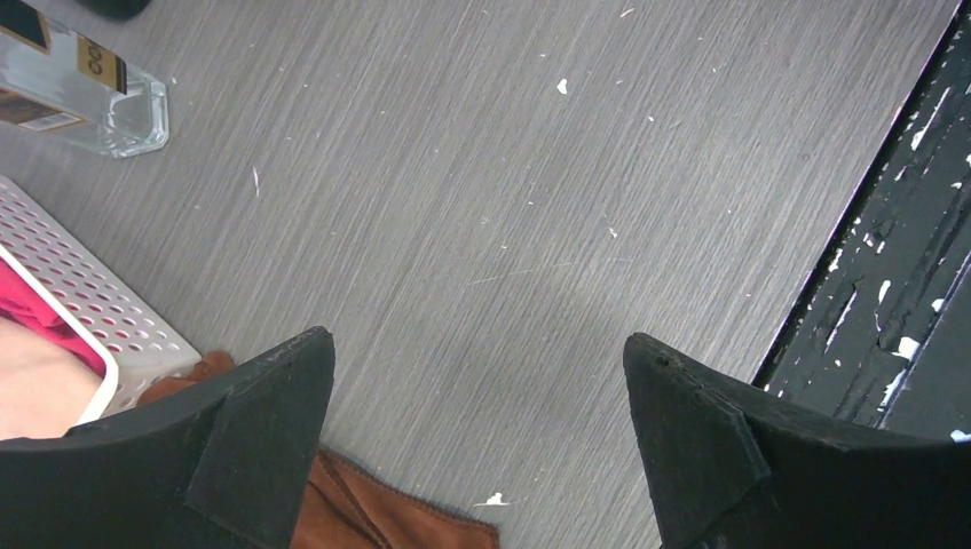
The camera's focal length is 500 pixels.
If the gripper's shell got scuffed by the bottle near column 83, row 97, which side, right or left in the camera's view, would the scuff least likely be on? right
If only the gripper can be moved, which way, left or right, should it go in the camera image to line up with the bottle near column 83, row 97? left
